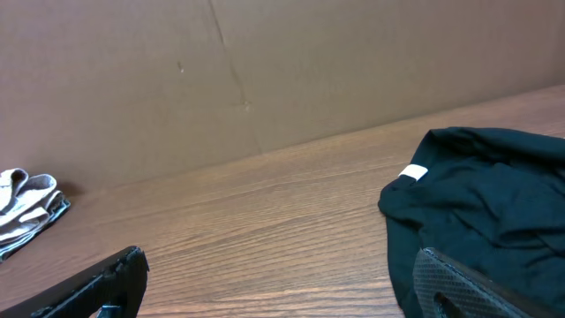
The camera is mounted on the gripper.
Q1. Compute the lateral displacement of the black cloth at (481, 208) from the center of the fingertips.
A1. Right by 20.4 centimeters

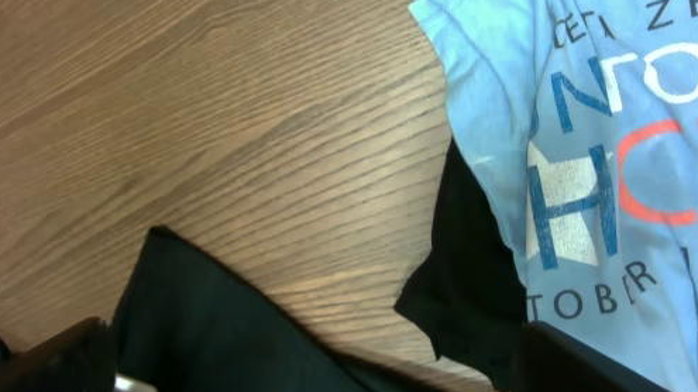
Q2. Compute the lateral displacement of the black cloth at (460, 301) from the center of the fingertips.
A2. Right by 9.1 centimeters

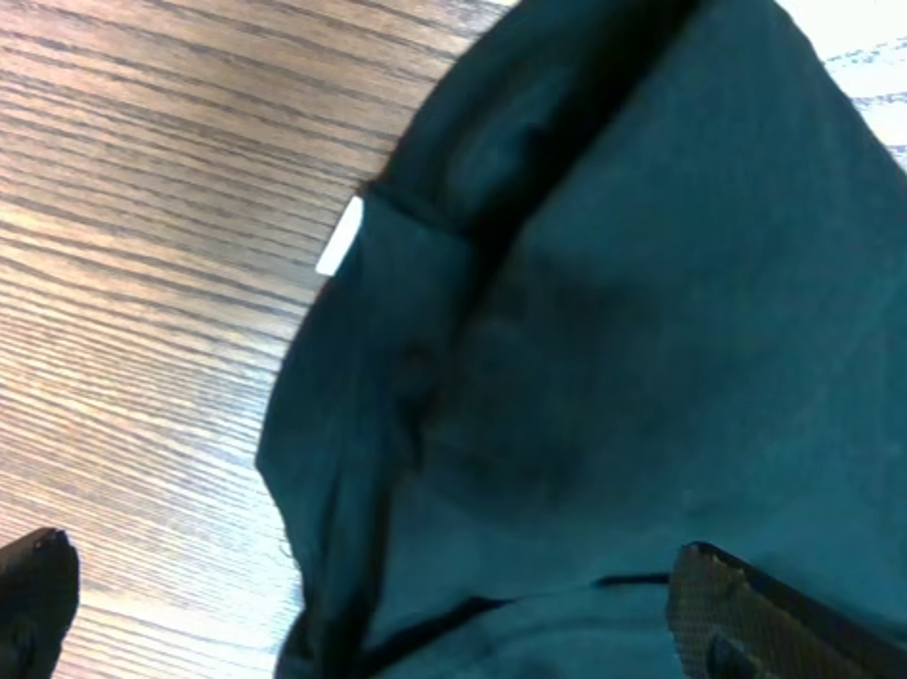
Q3. Compute the lateral displacement of the black cloth at (636, 356) from the center of the fingertips.
A3. Right by 7.6 centimeters

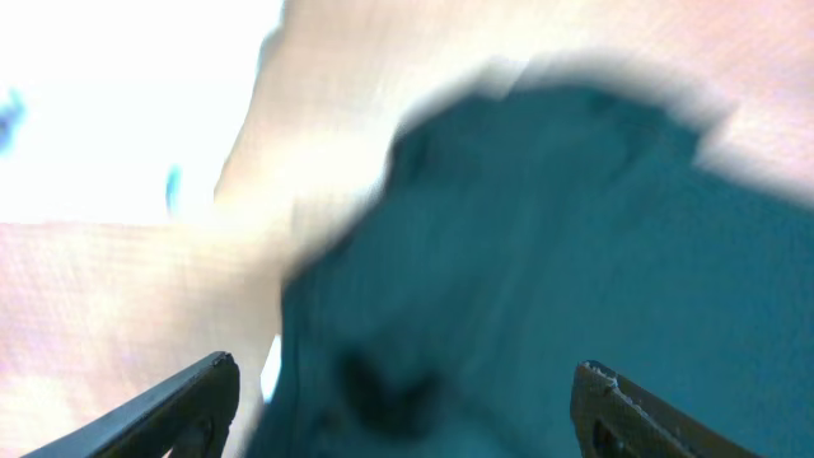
Q4. Compute the lateral displacement of the black cloth at (552, 249) from the center of the fingertips.
A4. Right by 9.8 centimeters

